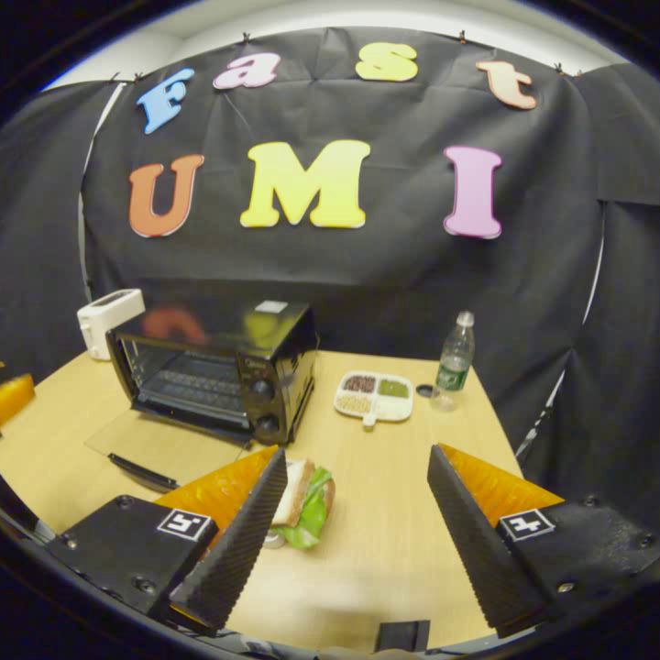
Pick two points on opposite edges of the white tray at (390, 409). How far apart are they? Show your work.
Physical span ≈ 15.6 cm
Edge pixels: (334, 395), (413, 404)
Apparent span = √((413 - 334)² + (404 - 395)²) = 80 px
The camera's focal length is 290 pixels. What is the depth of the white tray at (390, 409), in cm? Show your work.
Distance from the camera = focal length · physical span / apparent span = 290 · 15.6 / 80 = 56.5 cm
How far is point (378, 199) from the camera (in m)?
0.681
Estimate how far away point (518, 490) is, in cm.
8.8
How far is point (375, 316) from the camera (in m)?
0.802
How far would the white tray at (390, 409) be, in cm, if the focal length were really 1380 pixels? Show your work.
Distance from the camera = focal length · physical span / apparent span = 1380 · 15.6 / 80 = 269.1 cm
